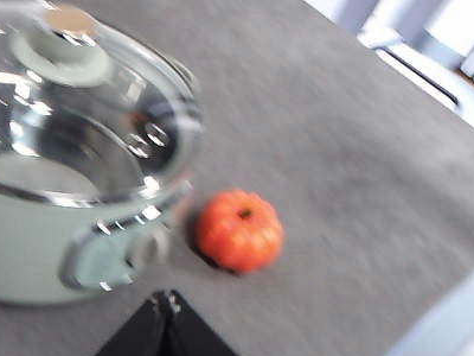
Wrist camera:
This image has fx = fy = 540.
For a close-range photo scan at the same distance, which of the orange pumpkin or the pot at (33, 134) would take more shots to cover completely?
The pot

To grab the orange pumpkin from the side while staying clear of the lid, approach from its right or left side, camera's view?
Right

If the orange pumpkin were set centered on the pot at (33, 134), would some of the pot at (33, 134) still show around it when seen from above?
Yes

Suppose a bug flipped the camera feed horizontally. Would the orange pumpkin then show up to the right or left of the lid?
Left

If a waterline drawn on the image rose steadily from its bottom edge, which of the orange pumpkin or the lid would it reach last?
The lid

